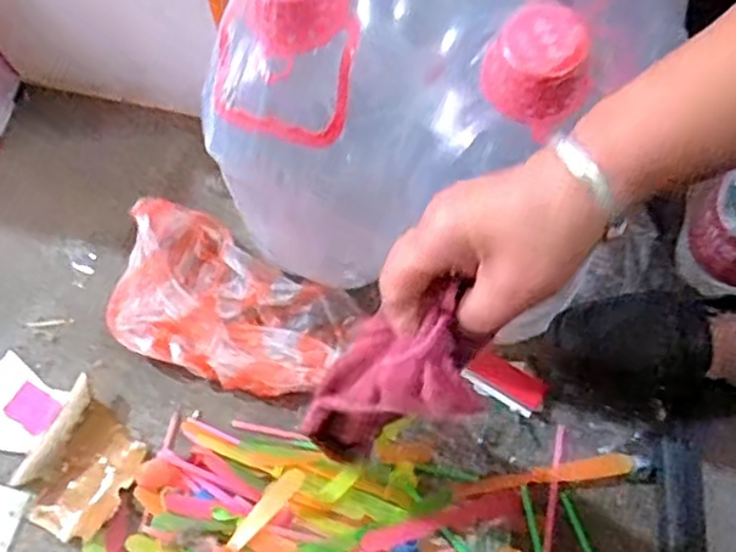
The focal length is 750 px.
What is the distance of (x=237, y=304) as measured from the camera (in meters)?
0.696

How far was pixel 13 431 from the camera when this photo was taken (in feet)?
2.241

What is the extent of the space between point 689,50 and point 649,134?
0.039 metres

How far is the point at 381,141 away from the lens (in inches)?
22.89

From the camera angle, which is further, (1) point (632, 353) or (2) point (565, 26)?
(1) point (632, 353)

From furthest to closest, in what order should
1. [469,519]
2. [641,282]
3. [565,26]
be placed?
[641,282] > [469,519] > [565,26]

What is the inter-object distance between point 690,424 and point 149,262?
1.628 ft

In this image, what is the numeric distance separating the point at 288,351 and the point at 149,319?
0.129 meters

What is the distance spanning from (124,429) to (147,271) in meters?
0.148

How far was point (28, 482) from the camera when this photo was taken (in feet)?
2.173

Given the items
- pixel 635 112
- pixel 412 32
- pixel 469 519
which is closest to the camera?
pixel 635 112

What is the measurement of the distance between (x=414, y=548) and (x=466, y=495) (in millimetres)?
65

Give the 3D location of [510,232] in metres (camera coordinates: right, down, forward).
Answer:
(0.060, -0.018, 0.315)

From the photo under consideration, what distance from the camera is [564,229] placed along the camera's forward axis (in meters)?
0.310

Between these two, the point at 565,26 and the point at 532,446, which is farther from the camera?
the point at 532,446

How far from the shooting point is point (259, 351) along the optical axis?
0.679 m

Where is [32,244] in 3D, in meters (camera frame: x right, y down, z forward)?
(-0.339, -0.031, 0.759)

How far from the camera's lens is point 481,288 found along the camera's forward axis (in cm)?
32.6

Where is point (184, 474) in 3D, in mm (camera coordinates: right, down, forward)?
(-156, 169, 639)

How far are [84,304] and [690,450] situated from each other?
574mm

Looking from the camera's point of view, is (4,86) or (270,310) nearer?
(270,310)

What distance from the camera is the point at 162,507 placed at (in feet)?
2.013

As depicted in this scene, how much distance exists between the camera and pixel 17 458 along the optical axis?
0.675m
